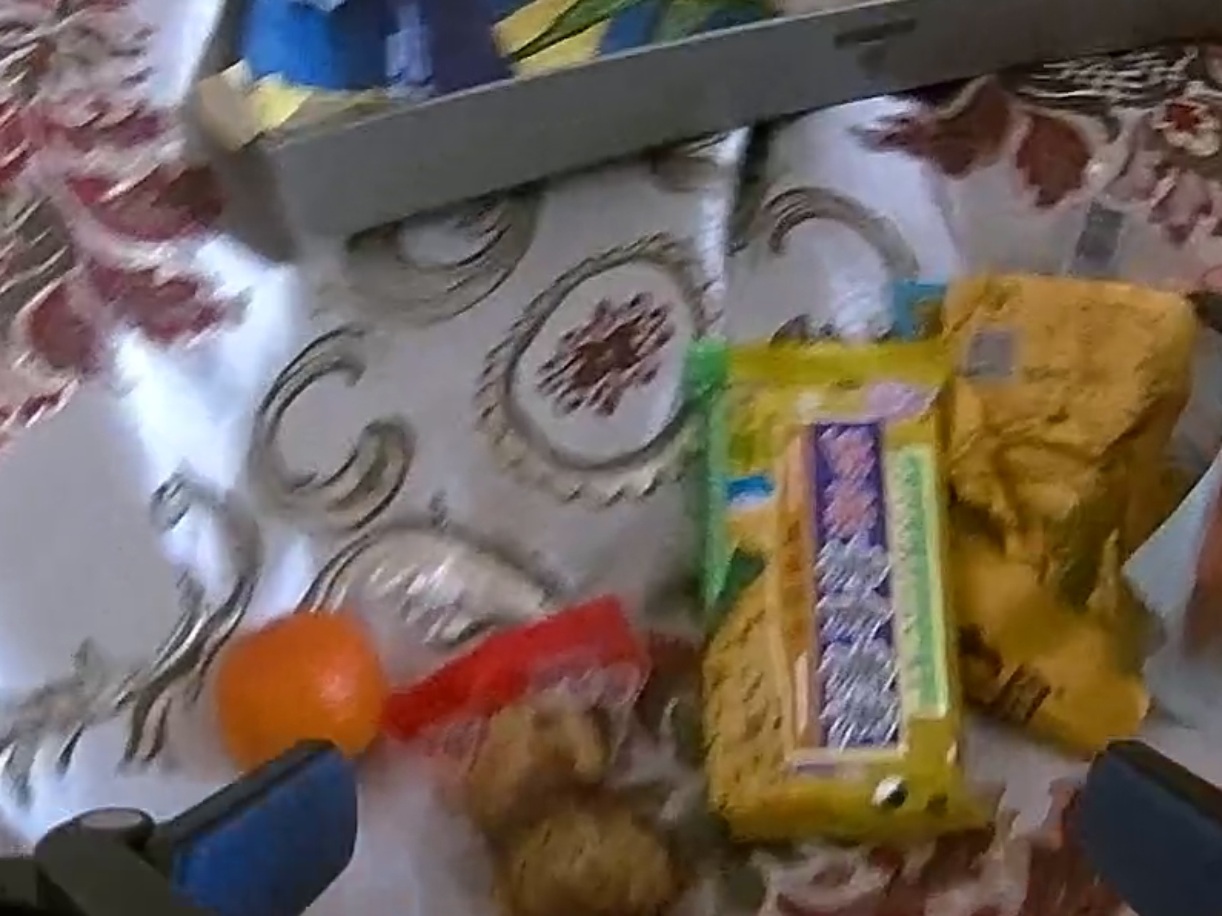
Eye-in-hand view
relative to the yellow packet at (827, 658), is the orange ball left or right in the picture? left
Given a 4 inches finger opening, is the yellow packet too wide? nope
